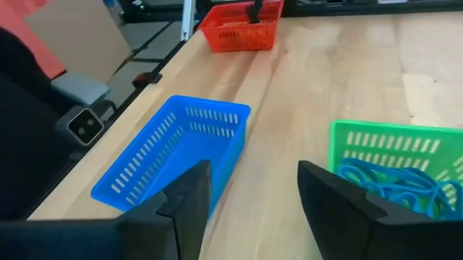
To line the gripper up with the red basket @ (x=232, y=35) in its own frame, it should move 0.4 in to the left and 2.7 in up.
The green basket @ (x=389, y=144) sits 8.8 in from the camera.
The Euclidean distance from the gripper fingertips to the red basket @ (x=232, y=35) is 15.4 in.
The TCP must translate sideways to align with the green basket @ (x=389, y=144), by 5.6 in to the right.
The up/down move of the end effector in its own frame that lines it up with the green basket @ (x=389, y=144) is 1.5 in down.
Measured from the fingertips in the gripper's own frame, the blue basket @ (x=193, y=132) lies 2.5 in to the left, 2.5 in down and 8.2 in forward.
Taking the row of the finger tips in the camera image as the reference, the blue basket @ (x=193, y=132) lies above it.
